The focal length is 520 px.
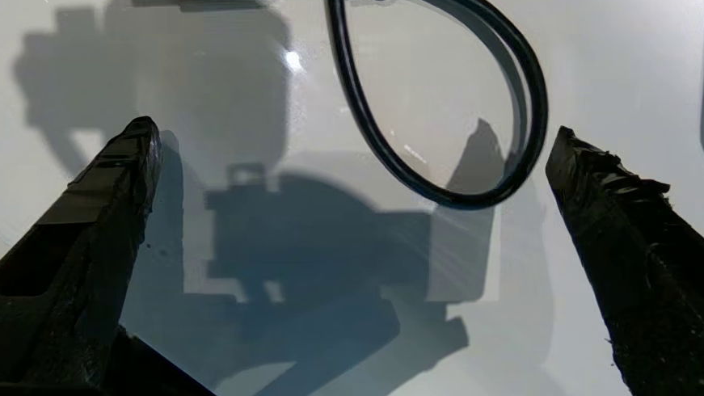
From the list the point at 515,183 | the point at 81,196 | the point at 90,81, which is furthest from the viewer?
the point at 515,183

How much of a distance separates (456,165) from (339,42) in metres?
0.052

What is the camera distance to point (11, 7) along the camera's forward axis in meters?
0.121

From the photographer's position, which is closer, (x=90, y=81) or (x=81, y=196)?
(x=81, y=196)

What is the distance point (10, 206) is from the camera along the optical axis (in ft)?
0.423

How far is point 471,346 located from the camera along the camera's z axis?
0.176m

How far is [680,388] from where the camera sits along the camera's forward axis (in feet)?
0.277

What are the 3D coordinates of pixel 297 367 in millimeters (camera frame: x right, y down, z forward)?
(-17, 51, 159)

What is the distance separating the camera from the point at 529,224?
174 mm

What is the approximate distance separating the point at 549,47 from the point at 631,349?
0.320 ft

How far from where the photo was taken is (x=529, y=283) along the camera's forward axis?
177mm

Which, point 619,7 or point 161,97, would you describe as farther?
point 619,7

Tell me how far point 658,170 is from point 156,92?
6.41 inches

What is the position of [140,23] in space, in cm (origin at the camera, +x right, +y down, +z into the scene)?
(-5.5, -4.5, 12.9)

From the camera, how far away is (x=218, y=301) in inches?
5.85

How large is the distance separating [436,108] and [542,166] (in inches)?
1.60

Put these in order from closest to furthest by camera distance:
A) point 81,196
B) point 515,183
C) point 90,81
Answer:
point 81,196 < point 90,81 < point 515,183

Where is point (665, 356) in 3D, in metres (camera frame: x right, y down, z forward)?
(0.050, 0.025, 0.088)

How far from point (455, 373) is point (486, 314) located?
2.2 cm

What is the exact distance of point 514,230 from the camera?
17.2 cm

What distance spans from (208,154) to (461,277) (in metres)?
0.087

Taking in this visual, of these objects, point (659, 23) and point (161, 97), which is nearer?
point (161, 97)

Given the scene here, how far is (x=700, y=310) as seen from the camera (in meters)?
0.081
